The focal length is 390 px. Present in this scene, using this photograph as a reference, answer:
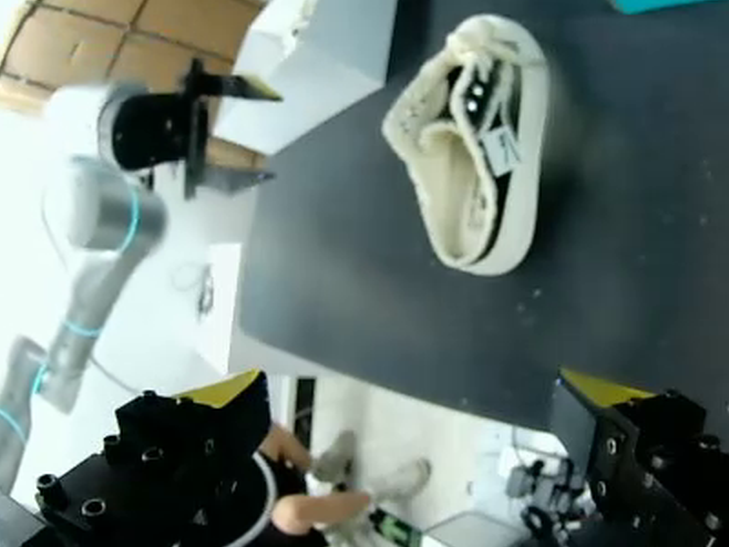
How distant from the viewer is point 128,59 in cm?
114.1

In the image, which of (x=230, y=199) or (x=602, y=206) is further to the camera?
(x=230, y=199)

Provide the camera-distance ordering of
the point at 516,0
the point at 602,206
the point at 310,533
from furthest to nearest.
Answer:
the point at 310,533
the point at 516,0
the point at 602,206

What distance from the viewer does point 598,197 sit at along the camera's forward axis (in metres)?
0.25

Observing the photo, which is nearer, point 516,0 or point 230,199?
point 516,0

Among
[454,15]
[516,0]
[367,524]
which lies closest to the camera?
[516,0]

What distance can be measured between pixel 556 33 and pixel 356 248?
1.123 feet

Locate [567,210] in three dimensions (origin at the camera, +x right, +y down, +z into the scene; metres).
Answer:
(0.159, -0.048, 0.272)

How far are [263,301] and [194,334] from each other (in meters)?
0.99

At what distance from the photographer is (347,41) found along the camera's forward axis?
464mm

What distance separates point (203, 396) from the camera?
87 mm

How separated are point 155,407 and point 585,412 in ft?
0.33

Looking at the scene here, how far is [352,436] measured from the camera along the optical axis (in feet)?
5.31

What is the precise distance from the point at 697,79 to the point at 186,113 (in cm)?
43.1

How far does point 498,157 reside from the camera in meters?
0.27

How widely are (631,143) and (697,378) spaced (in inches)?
7.12

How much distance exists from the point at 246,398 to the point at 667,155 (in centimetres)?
29.5

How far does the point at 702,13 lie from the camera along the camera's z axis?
167 millimetres

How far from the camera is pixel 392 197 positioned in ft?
1.47

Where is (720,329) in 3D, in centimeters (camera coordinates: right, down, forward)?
(22.3, 4.3, 16.7)

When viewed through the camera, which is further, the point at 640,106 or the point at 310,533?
the point at 310,533

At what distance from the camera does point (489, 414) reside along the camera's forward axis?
0.30 metres

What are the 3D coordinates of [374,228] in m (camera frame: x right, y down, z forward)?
(0.012, -0.054, 0.466)
